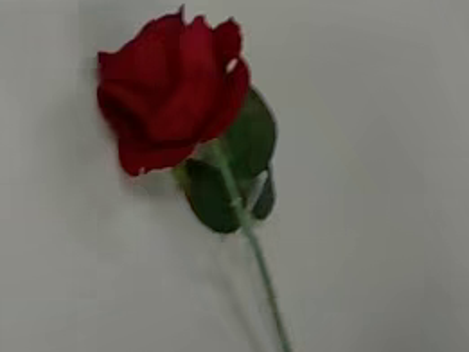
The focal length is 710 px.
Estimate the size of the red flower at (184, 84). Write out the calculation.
Actual size ≈ 8.4 cm
Opposite edges: (104, 116), (243, 62)
Size in the image = √((243 - 104)² + (116 - 62)²) = 149 px
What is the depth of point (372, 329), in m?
0.504
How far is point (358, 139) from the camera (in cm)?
54.2
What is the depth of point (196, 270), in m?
0.414
